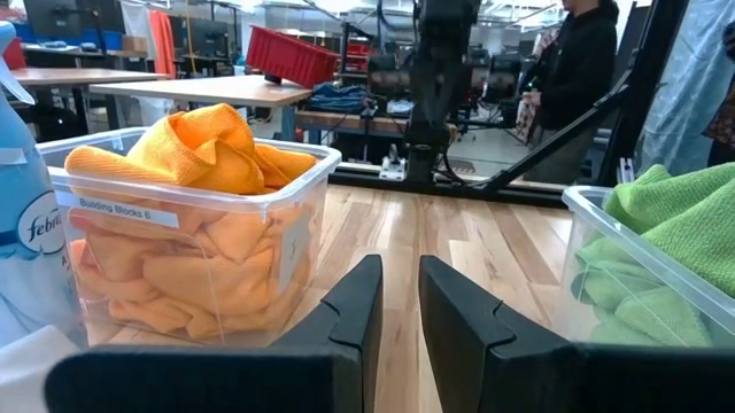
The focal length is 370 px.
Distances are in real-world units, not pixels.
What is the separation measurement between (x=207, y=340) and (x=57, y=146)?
22.7 centimetres

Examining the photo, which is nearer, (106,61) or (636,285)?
(636,285)

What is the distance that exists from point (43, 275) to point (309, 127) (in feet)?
5.234

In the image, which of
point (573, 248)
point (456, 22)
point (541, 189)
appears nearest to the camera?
point (573, 248)

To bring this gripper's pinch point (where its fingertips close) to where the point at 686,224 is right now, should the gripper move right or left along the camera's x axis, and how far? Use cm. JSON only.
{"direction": "right", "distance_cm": 17.8}

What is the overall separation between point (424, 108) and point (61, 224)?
353mm

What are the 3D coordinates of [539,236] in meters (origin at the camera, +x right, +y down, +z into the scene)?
(0.274, 0.044, 0.601)

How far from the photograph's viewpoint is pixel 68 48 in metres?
2.762

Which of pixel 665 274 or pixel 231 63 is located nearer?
pixel 665 274

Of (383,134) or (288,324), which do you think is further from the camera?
(383,134)

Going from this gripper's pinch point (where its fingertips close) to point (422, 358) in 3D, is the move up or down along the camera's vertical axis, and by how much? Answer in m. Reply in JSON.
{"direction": "down", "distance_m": 0.113}

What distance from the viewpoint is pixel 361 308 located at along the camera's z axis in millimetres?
72

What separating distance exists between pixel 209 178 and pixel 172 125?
2.28 inches

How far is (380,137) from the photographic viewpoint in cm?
182.0

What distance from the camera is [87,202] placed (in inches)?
10.66

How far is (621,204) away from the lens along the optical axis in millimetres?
267

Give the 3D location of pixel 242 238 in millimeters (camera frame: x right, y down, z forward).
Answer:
(-89, 20, 261)

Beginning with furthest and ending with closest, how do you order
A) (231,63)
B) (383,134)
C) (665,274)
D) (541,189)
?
1. (231,63)
2. (383,134)
3. (541,189)
4. (665,274)

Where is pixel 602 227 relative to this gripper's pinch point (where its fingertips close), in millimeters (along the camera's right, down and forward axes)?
(148, -7, 143)

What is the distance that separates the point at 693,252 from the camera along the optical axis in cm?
21.3

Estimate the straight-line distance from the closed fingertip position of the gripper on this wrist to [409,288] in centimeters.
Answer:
33.4

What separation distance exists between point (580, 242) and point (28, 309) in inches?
15.67

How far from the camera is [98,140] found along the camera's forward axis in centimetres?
37.7

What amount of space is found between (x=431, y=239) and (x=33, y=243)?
0.453 meters

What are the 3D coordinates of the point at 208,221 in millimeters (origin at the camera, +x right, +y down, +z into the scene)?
(-113, 8, 259)

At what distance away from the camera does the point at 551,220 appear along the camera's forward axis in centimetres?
67.2

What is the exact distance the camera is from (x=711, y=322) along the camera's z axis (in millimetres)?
175
